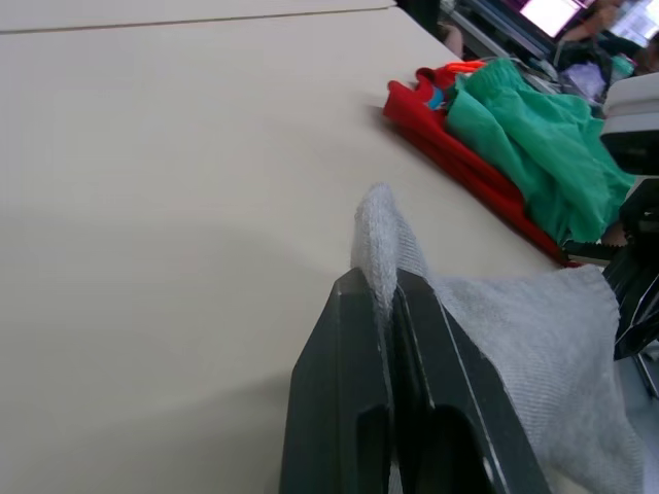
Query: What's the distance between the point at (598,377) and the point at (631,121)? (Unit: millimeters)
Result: Approximately 123 mm.
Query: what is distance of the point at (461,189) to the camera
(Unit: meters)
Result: Approximately 0.324 m.
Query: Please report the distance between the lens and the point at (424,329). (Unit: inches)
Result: Approximately 2.7 in.
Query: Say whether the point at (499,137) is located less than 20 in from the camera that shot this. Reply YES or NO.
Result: YES.
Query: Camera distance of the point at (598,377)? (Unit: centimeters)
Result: Approximately 14.5 cm.
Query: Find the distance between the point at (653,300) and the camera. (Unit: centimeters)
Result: Approximately 18.6 cm.
